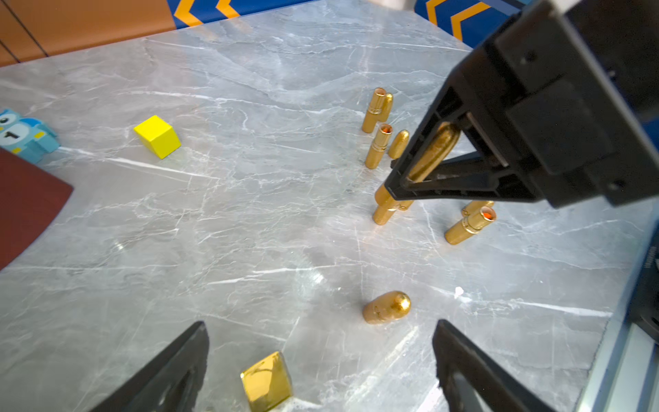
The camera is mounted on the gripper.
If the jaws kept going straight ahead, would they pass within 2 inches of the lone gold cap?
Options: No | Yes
No
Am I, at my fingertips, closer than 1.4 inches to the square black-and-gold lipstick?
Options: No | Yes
No
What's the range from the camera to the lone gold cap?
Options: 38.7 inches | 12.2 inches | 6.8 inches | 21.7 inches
6.8 inches
